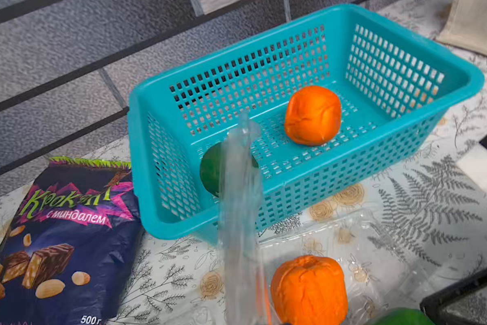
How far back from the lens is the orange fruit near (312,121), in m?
0.338 m
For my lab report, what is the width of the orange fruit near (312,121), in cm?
7.0 cm
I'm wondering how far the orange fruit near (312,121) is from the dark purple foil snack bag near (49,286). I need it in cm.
32.4 cm
